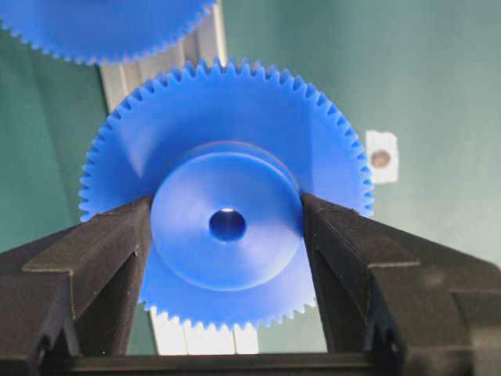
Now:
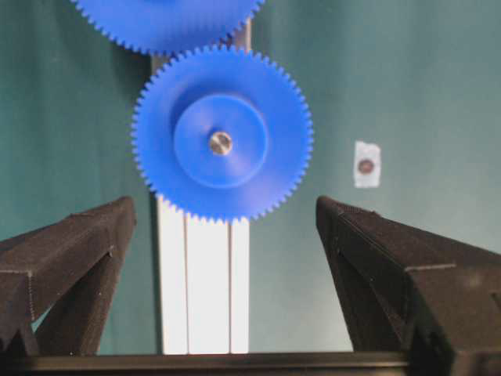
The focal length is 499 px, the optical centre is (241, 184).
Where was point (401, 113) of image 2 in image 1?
[419, 92]
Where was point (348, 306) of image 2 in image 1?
on the gripper
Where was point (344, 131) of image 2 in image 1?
[351, 122]
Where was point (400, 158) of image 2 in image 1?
[421, 146]
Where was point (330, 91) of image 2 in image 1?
[330, 75]
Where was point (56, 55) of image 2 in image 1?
out of view
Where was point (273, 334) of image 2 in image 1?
[288, 347]
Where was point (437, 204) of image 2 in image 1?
[469, 194]
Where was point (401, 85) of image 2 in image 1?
[417, 59]
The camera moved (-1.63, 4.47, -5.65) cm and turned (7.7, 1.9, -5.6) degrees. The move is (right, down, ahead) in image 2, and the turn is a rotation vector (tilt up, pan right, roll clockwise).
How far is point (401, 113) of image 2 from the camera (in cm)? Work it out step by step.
Match in image 1: (419, 92)
Lens distortion: small
With the camera's turn undone = (419, 92) rotated by (-7.7, -1.9, 5.6) degrees = (403, 177)
Parallax in y = 177 − 113 = 64 px
Pixels from centre = 177 − 184 = -7 px
Depth = (focal length × move down − pixels from centre × move ahead) ÷ parallax = (499 × 4.47 − (-7) × (-5.65)) ÷ 64 = (2230.53 − 39.55) ÷ 64 = 2190.98 ÷ 64 = 34.2 cm
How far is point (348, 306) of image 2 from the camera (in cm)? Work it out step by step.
Match in image 1: it moves with the camera, so can't triangulate
Estimated depth ≈ 13.3 cm
